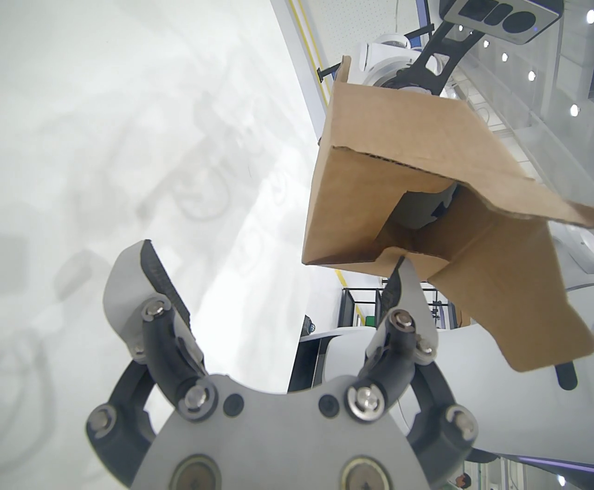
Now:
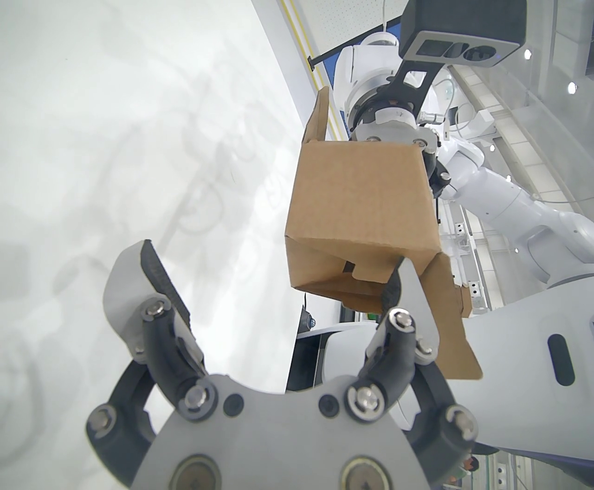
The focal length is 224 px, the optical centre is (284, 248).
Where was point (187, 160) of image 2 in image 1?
[197, 145]
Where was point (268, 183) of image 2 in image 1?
[275, 180]
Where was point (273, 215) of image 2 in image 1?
[278, 211]
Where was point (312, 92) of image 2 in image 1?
[319, 102]
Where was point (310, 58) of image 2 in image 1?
[319, 70]
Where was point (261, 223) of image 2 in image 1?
[266, 218]
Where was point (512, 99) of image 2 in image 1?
[514, 118]
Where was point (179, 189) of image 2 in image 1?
[188, 173]
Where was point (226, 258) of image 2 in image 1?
[230, 248]
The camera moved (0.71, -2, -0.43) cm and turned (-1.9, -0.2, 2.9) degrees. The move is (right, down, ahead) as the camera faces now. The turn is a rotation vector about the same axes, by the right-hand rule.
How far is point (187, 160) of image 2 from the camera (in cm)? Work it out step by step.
Same point in image 1: (197, 145)
Lens distortion: small
Corrected for the turn = (197, 145) rotated by (1.9, 0.2, -2.9) degrees = (191, 141)
Parallax in y = 141 - 160 = -19 px
Pixels from centre = 141 - 248 = -107 px
Depth = (focal length * move down - pixels from centre * move ahead) / parallax = (224 * (-2) - (-107) * (-0.43)) / (-19) = (-448 - 46.01) / (-19) = -494.01 / (-19) = 26.0 cm
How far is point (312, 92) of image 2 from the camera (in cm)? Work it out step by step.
Same point in image 1: (319, 102)
Lens distortion: small
Corrected for the turn = (319, 102) rotated by (1.9, 0.2, -2.9) degrees = (313, 89)
Parallax in y = 89 - 92 = -3 px, too small to triangulate
Depth: about 249.4 cm
